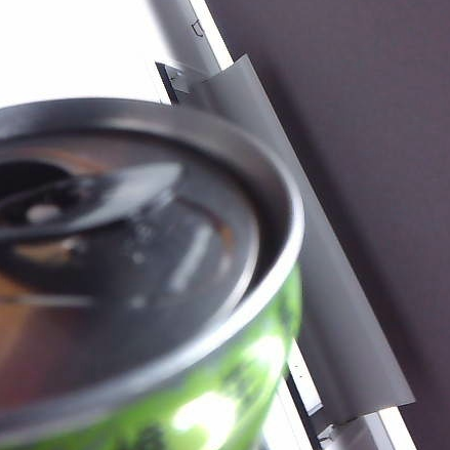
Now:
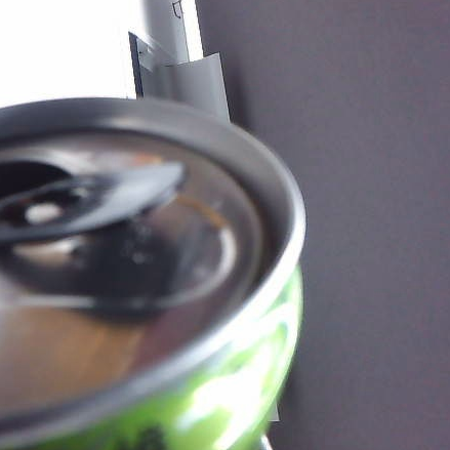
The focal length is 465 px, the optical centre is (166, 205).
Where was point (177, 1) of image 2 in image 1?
[195, 21]
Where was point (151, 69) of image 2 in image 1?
[186, 90]
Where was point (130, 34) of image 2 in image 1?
[157, 64]
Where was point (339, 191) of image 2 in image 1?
[411, 148]
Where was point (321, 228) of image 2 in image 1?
[403, 191]
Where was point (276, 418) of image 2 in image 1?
[414, 402]
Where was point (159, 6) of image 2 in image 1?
[179, 31]
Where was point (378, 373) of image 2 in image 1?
out of view
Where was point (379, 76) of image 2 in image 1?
[416, 21]
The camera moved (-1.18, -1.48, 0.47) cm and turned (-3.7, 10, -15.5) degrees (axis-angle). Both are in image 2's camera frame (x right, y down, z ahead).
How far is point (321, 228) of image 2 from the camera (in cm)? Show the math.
Same point in image 1: (403, 191)
Lens distortion: small
Without the rotation = (403, 191) rotated by (3.7, -10, 15.5) degrees = (308, 212)
Shift in y = 212 - 228 = -16 px
Pixels from centre = 212 - 205 = 7 px
Depth = (focal length * move down - pixels from centre * move ahead) / shift = (465 * (-1.48) - 7 * 0.47) / (-16) = (-688.2 - 3.29) / (-16) = -691.49 / (-16) = 43.2 cm
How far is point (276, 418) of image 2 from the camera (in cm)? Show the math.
Same point in image 1: (414, 402)
Lens distortion: small
Without the rotation = (414, 402) rotated by (3.7, -10, 15.5) degrees = (263, 400)
Shift in y = 400 - 418 = -18 px
Pixels from centre = 400 - 205 = 195 px
Depth = (focal length * move down - pixels from centre * move ahead) / shift = (465 * (-1.48) - 195 * 0.47) / (-18) = (-688.2 - 91.65) / (-18) = -779.85 / (-18) = 43.3 cm
